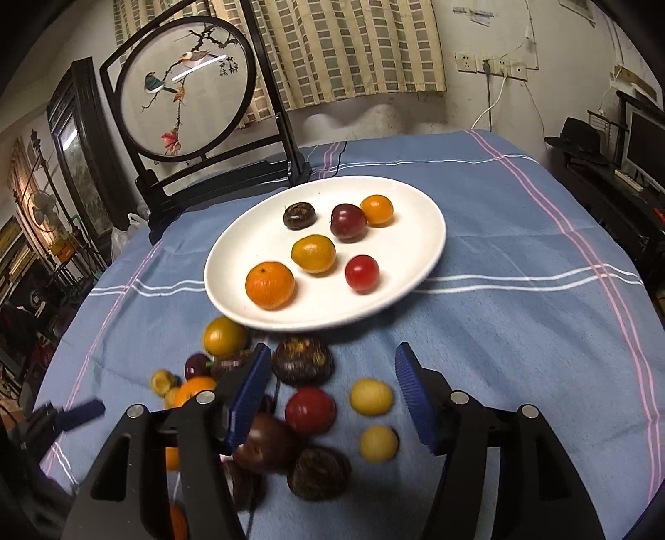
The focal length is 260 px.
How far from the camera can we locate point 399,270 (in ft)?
0.760

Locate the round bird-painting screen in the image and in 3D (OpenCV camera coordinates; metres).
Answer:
(187,92), at (-0.263, -0.342, 0.305)

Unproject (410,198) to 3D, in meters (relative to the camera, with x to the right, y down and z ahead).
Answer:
(0.090, -0.099, 0.281)

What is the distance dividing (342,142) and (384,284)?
49.4 centimetres

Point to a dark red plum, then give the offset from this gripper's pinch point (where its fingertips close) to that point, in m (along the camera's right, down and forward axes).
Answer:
(348, 221), offset (0.013, -0.099, 0.129)

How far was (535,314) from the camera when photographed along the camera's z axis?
16.3 centimetres

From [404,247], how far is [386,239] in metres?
0.026

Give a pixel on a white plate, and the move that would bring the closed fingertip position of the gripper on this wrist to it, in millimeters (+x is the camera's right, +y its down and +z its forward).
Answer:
(419, 233), offset (87, -88, 122)

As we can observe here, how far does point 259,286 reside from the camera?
212 millimetres

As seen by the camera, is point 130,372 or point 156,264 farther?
point 156,264

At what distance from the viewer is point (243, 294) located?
248 mm

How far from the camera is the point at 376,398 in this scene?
0.140m

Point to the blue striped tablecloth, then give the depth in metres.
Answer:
(519, 332), 0.158 metres

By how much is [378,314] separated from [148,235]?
57.2cm

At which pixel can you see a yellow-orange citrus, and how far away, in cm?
(314,254), 23.4 cm

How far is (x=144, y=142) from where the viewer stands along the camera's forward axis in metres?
0.346

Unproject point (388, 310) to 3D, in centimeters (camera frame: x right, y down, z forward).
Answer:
(4.5, 2.2, 20.7)

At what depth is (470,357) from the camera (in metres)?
0.158

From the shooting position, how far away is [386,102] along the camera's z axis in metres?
0.841

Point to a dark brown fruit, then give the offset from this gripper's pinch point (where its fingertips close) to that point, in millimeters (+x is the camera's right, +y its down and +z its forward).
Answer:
[300, 215], offset (-43, -120, 179)

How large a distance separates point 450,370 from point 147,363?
0.296 metres

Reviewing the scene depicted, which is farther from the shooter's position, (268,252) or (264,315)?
(268,252)

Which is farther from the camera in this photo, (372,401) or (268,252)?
(268,252)
